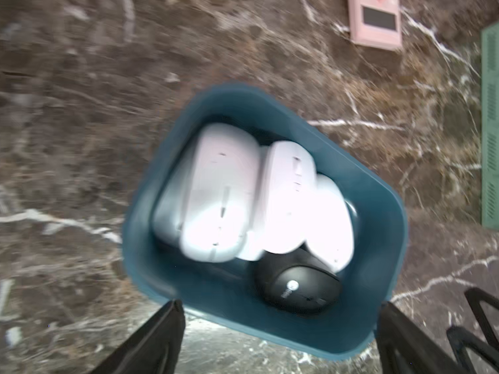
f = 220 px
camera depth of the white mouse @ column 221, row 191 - 17.1 cm.
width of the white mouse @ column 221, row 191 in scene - 5.0 cm.
